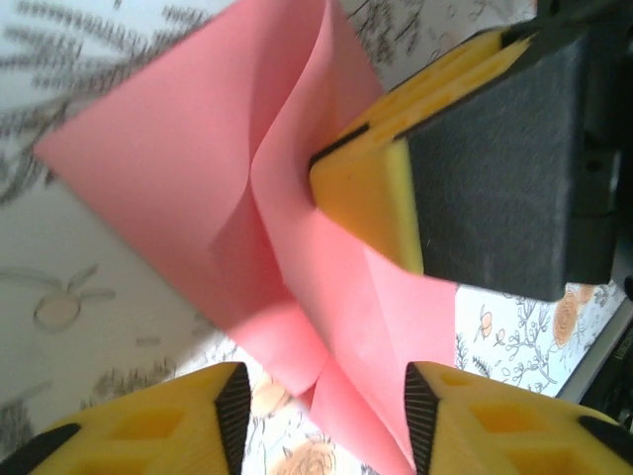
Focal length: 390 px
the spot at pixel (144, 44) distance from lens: 8.9 cm
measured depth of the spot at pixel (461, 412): 6.6 cm
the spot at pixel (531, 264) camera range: 8.7 cm
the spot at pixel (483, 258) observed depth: 8.9 cm
